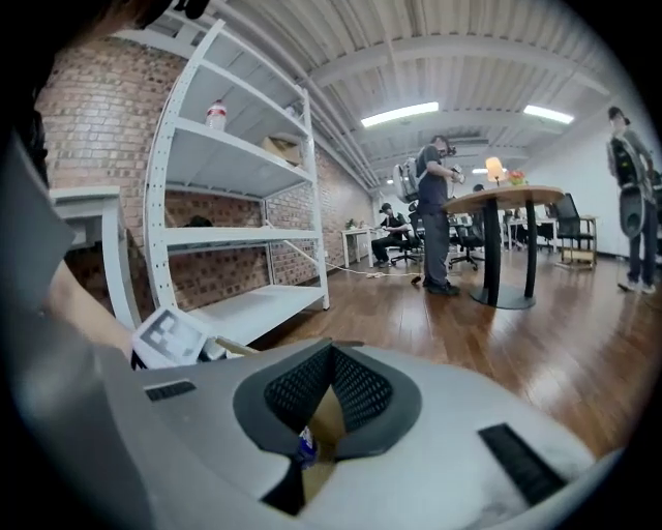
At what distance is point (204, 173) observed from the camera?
0.675 meters

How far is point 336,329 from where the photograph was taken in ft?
2.943

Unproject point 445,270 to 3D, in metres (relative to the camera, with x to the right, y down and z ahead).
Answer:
(0.989, 0.079, 1.187)

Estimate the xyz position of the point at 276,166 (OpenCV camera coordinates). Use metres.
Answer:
(-0.308, -0.536, 0.773)

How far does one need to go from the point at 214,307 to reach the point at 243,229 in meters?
0.688

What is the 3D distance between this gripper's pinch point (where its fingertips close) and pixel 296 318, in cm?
108.6

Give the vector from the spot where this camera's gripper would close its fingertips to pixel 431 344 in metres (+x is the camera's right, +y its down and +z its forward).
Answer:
(0.483, 0.339, 0.512)

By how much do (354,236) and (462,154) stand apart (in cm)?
357.2

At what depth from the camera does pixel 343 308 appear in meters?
1.185

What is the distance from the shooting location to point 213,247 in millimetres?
998

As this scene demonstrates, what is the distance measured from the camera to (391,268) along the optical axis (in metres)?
2.537

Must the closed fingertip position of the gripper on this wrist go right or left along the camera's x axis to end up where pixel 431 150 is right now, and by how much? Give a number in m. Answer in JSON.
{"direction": "right", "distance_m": 0.870}

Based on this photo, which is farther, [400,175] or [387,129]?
[387,129]

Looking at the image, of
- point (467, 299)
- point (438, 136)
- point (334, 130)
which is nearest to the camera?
point (467, 299)

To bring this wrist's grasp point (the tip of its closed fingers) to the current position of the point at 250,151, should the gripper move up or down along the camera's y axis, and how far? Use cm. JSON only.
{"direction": "up", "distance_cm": 56.4}

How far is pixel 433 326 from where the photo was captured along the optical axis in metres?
0.753

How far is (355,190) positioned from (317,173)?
2065 mm

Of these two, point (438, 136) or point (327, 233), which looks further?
point (327, 233)

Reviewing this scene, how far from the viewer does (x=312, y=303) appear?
1.372m

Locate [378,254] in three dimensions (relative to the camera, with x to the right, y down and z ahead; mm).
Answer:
(889, -145, 2923)

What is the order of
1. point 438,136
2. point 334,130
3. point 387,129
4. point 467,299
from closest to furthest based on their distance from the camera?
point 467,299 → point 438,136 → point 334,130 → point 387,129

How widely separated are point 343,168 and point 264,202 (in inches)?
115.75

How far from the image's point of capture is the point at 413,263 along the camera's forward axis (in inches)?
108.43

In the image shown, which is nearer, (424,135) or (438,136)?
(438,136)

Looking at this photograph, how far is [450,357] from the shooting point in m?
0.504

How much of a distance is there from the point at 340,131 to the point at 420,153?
7.566 ft

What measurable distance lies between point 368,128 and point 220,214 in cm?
341.1
